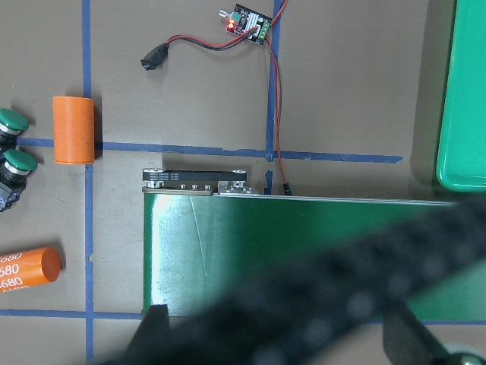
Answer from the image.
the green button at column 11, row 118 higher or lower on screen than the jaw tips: higher
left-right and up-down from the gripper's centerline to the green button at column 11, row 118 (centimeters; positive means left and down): (+30.5, -10.7)
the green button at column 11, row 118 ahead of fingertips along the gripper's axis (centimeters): 28.7
